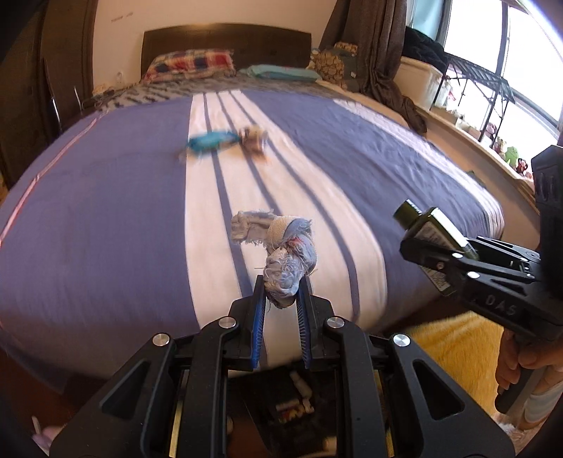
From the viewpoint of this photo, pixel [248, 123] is 46.5 centimeters away.
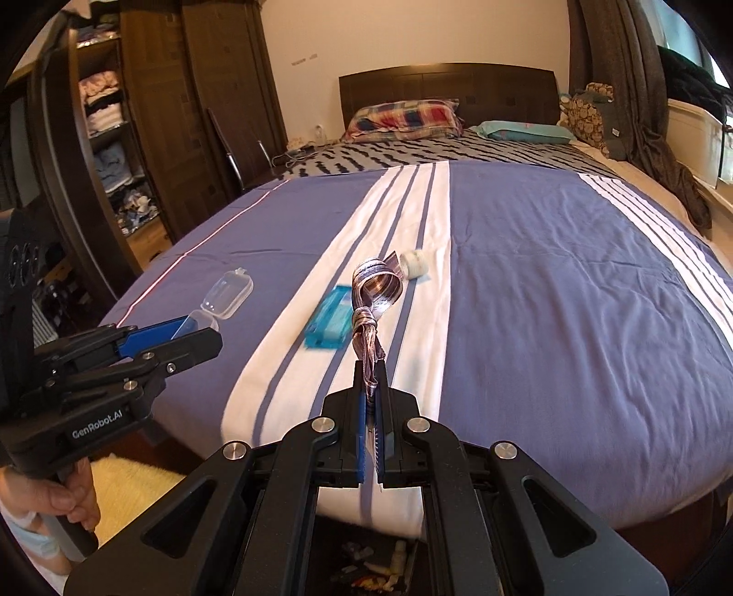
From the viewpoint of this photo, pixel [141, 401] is 8.2 centimeters away.
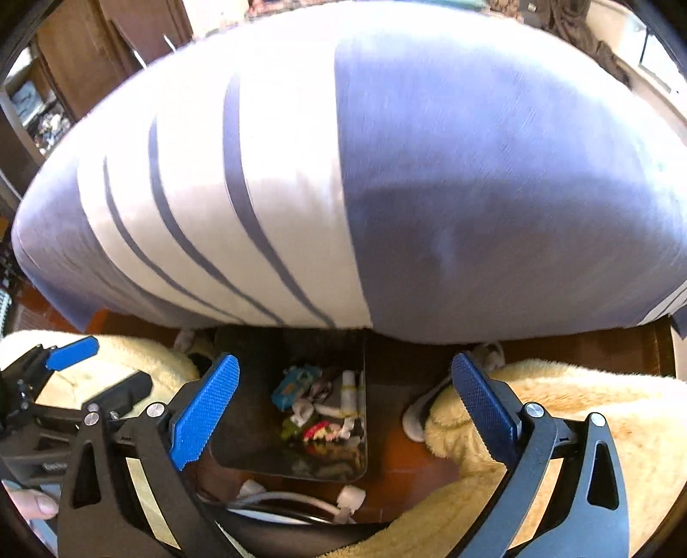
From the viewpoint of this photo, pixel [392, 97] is 8.3 centimeters away.
